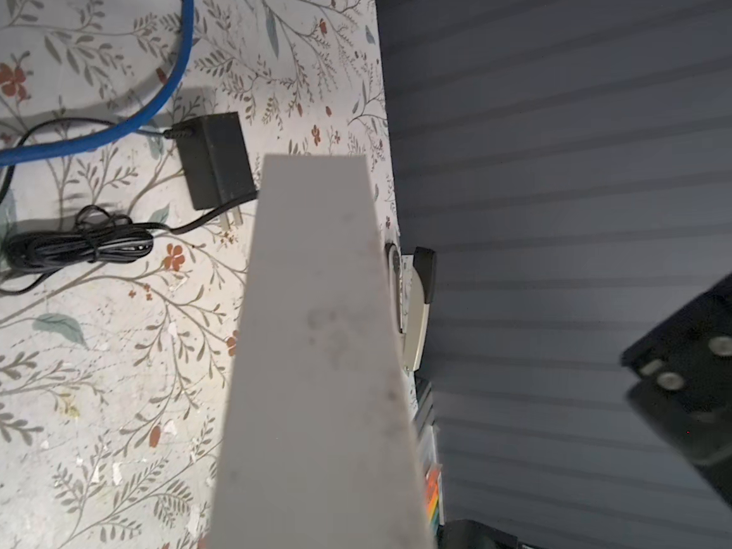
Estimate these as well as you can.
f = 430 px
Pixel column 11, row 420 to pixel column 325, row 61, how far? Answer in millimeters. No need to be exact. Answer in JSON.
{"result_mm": 380}

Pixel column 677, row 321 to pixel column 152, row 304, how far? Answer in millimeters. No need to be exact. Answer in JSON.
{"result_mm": 250}

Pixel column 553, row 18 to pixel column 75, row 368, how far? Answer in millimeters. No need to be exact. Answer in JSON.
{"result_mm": 629}

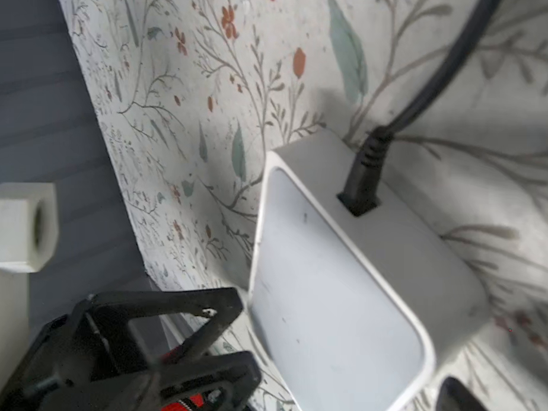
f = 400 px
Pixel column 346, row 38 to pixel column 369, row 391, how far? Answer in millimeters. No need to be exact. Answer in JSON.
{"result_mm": 93}

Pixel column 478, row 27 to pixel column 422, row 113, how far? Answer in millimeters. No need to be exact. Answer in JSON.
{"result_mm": 23}

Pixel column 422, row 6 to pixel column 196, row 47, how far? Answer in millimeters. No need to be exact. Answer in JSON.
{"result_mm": 133}

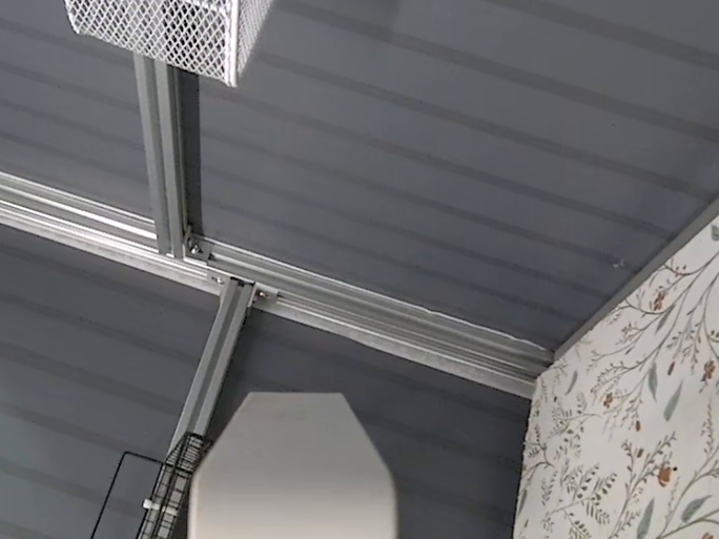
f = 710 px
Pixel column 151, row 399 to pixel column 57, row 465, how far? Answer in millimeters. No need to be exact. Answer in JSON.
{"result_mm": 121}

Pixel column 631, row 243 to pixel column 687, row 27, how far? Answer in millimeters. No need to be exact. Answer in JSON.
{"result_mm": 230}

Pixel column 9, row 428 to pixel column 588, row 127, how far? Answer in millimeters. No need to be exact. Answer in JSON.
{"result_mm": 643}

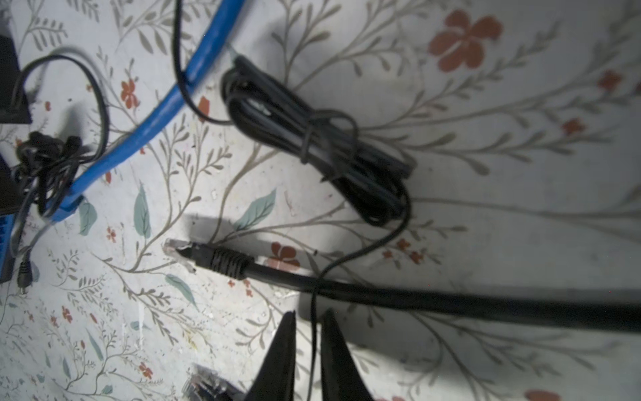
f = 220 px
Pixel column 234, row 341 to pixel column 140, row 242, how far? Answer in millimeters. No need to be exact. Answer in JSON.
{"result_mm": 78}

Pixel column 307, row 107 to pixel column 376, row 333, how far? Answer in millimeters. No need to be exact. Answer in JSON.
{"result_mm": 84}

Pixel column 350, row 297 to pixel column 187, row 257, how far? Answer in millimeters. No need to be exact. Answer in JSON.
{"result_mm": 79}

